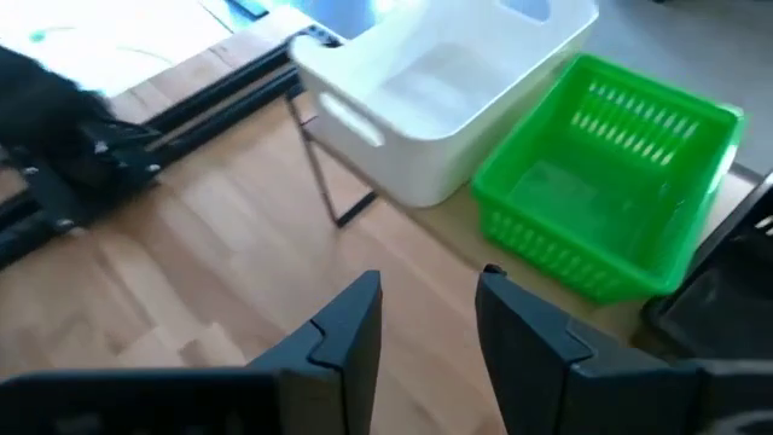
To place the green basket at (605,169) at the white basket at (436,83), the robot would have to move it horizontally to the left in the image.
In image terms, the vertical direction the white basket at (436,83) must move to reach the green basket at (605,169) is down.
